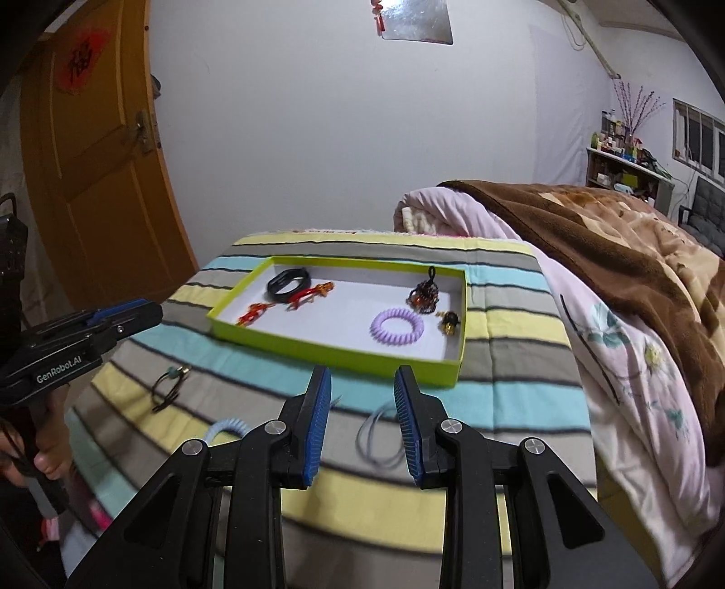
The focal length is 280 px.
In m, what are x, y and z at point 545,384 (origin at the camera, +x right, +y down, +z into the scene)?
(0.168, 0.073, 0.205)

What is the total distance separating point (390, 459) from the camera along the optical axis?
0.182 meters

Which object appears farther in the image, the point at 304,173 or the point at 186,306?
the point at 304,173

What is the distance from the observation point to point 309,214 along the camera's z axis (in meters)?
1.333

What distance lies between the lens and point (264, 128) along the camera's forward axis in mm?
1038

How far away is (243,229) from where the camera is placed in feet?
4.262

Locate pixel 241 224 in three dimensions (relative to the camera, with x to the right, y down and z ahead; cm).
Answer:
(-60.1, -40.3, 128.6)

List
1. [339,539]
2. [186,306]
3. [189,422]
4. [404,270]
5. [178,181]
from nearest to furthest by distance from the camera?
[339,539]
[189,422]
[404,270]
[186,306]
[178,181]

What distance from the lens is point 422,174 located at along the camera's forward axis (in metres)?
1.325

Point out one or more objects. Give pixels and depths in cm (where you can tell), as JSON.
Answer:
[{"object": "black hair tie", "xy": [167, 387]}, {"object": "orange door", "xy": [99, 172]}, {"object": "lime-green tray", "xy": [335, 354], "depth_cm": 24.2}, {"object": "purple coil tie", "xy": [398, 326]}, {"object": "dark bead bracelet", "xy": [425, 293]}]

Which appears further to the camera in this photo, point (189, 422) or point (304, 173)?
point (304, 173)

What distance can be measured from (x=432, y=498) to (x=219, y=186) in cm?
142.2

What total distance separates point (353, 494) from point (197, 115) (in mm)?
1464

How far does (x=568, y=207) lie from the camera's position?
1.910 ft

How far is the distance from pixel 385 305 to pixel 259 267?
0.187 metres

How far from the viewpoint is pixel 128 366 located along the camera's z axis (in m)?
0.273

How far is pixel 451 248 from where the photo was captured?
1.394 ft

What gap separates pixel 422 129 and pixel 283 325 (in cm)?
131.3
